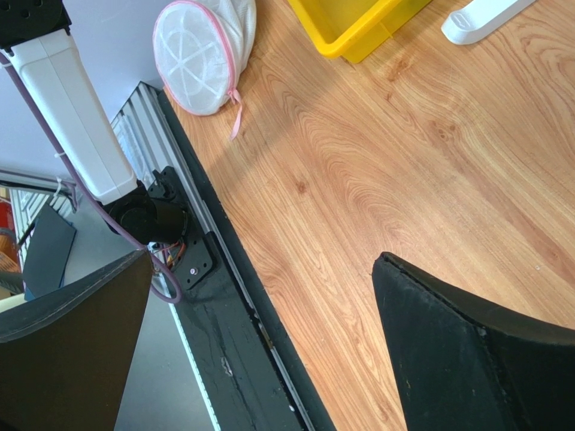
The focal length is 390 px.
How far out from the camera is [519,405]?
6.7 centimetres

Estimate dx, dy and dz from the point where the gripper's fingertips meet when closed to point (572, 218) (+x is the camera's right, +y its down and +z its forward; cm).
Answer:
(23.9, -1.4, 17.3)

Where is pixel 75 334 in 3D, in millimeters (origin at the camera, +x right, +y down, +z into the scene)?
(-51, 28, 88)

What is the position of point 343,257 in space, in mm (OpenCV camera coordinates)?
(61, 46, 433)

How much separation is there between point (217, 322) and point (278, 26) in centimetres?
41.7

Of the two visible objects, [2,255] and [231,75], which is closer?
[231,75]

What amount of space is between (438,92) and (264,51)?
258mm

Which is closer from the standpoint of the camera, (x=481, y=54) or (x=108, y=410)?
(x=108, y=410)

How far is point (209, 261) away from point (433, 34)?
383 mm

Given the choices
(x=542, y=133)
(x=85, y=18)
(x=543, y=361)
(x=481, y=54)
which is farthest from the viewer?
(x=85, y=18)

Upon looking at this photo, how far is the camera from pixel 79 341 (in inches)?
3.55

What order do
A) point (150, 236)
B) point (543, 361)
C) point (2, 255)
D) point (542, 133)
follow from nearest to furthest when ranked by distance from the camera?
point (543, 361)
point (542, 133)
point (150, 236)
point (2, 255)

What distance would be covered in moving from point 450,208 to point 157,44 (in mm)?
464

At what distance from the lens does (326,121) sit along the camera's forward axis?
18.43 inches

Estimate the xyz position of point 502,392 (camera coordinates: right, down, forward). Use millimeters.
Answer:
(38, 32, 71)

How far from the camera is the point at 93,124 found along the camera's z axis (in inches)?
15.32

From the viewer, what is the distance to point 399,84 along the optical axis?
1.380 feet

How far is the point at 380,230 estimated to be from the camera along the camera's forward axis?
41.2 centimetres

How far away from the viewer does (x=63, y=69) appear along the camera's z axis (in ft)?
1.115

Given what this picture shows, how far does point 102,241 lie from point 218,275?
31.9 cm

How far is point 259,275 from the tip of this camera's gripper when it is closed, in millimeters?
353

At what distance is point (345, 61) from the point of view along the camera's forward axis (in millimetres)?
463

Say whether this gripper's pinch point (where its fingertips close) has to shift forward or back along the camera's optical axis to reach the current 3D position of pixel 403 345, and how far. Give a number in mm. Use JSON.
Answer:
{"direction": "back", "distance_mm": 31}

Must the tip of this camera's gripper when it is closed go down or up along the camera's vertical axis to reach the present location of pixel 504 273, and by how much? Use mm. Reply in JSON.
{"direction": "down", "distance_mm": 33}

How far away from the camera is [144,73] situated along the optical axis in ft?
2.314

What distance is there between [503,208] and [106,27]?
622 millimetres

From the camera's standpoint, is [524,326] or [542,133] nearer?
[524,326]
